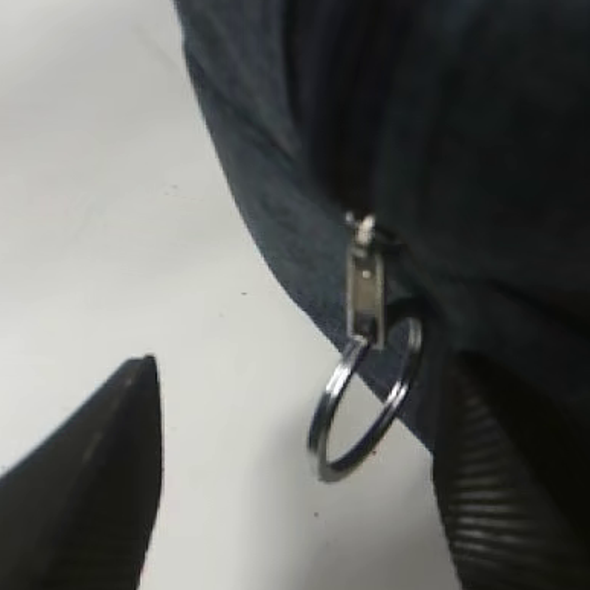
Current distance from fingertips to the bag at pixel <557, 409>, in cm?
4.2 centimetres
